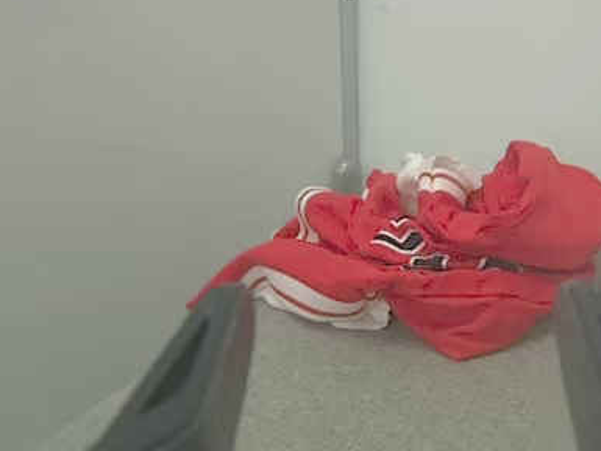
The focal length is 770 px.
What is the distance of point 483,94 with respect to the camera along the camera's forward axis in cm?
82.0

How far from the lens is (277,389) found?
1.228ft

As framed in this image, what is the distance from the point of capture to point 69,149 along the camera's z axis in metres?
0.701

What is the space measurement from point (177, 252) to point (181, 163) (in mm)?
94

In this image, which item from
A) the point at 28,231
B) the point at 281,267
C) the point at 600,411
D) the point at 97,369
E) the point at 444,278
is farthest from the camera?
the point at 97,369

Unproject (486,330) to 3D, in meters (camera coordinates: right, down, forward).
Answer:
(0.090, 0.051, 0.364)

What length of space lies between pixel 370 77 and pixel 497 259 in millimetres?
578

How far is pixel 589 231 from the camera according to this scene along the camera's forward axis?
14.62 inches

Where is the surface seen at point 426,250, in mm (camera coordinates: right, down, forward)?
(66, 13, 398)

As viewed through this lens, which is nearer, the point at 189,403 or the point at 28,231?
the point at 189,403

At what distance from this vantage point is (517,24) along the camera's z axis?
2.507 feet

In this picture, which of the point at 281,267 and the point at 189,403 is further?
the point at 281,267

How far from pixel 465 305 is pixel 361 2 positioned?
23.87 inches

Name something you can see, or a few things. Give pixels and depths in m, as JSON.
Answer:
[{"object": "garment", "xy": [437, 252], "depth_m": 0.395}]

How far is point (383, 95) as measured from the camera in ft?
3.006

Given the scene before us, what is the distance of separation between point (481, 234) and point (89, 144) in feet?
1.470

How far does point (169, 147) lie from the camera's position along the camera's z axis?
77.1cm

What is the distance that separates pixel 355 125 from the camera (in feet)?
3.121
